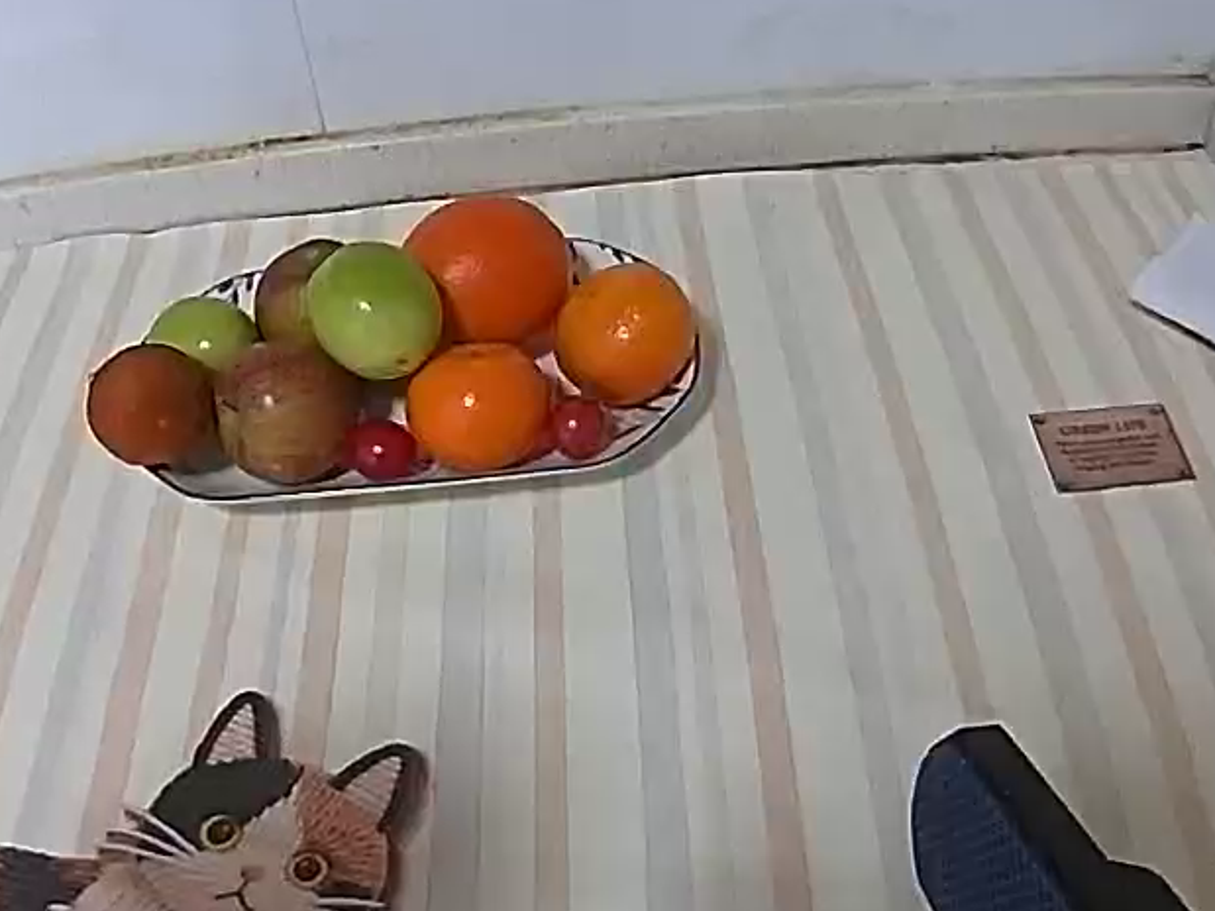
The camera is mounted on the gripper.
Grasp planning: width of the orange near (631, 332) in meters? about 0.059 m
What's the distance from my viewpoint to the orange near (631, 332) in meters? about 0.521 m
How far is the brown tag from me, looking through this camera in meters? about 0.501 m
